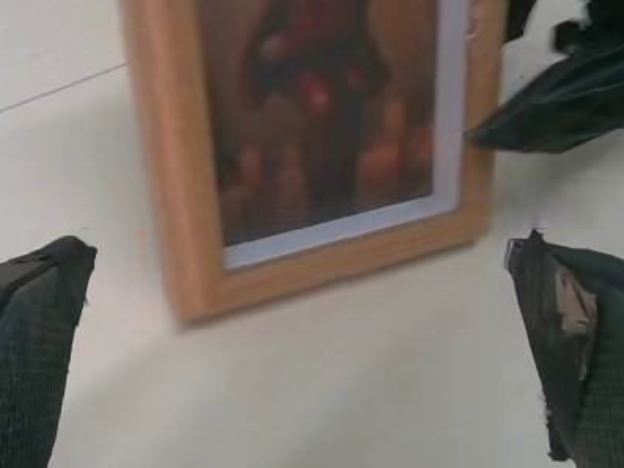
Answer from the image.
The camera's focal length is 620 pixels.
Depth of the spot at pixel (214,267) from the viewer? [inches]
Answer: 7.2
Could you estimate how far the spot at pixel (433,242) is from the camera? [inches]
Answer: 8.4
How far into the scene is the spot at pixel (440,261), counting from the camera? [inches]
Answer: 8.6
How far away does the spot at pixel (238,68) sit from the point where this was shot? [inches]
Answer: 6.4
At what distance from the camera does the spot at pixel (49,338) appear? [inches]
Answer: 3.2
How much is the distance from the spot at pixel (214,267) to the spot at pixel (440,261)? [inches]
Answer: 3.2
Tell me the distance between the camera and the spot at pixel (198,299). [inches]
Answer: 7.2
